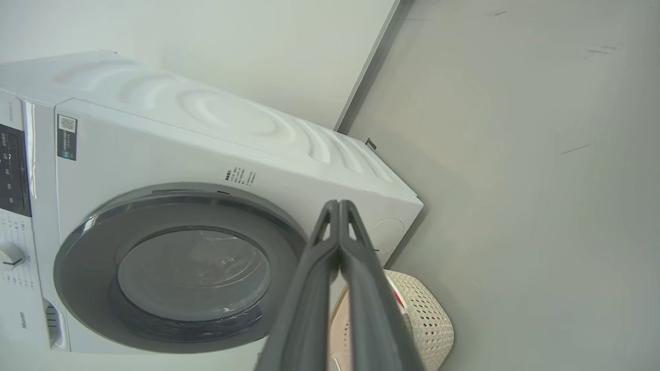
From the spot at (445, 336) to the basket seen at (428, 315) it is 4.2 cm.
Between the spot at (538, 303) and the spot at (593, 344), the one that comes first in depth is the spot at (593, 344).
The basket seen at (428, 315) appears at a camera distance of 40.2 cm.
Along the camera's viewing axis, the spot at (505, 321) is 38.8 cm out.
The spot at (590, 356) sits 30.2 cm from the camera.
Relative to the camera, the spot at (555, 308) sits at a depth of 34.8 cm.
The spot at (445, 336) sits 39.6 cm from the camera.
